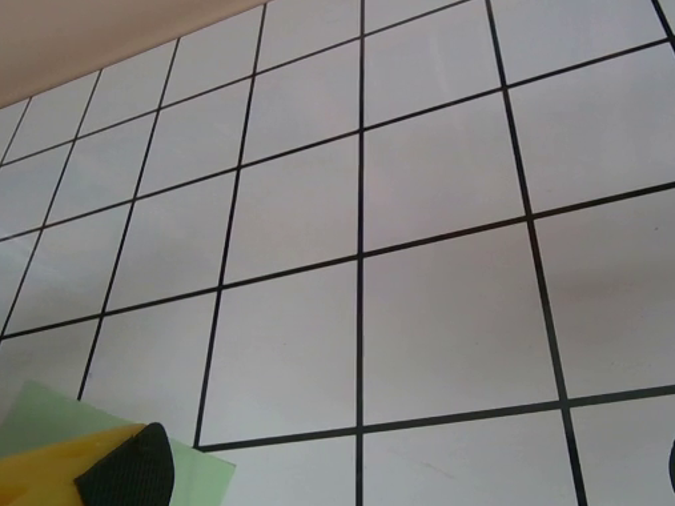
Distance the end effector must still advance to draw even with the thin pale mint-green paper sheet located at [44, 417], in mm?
188 millimetres.

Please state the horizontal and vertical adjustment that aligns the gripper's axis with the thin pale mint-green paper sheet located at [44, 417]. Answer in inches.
9.5 inches left, 6.8 inches down.

